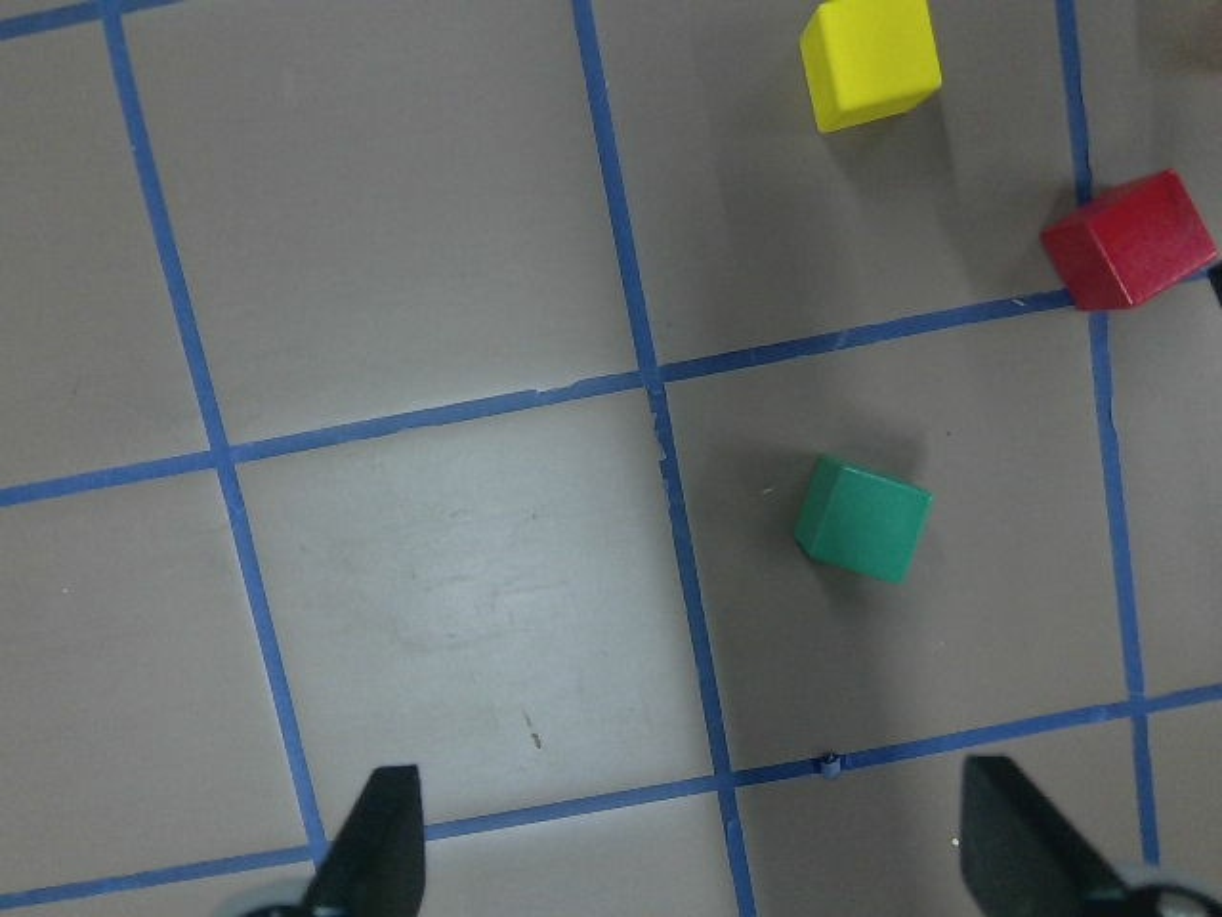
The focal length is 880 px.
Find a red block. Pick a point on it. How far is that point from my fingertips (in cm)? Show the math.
Where the fingertips would meet: pixel (684, 778), depth ≈ 16.0 cm
Red block: pixel (1138, 237), depth ≈ 41.8 cm
Ahead = object depth − fingertip depth = 41.8 − 16.0 = 25.8 cm
Right of the fingertips ≈ 23.5 cm
Down from the fingertips ≈ -16.2 cm
Distance = √(ahead² + right² + down²) = √(25.8² + 23.5² + (-16.2)²) = 38.5 cm
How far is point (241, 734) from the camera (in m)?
0.510
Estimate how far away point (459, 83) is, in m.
0.456
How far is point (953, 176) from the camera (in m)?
0.463
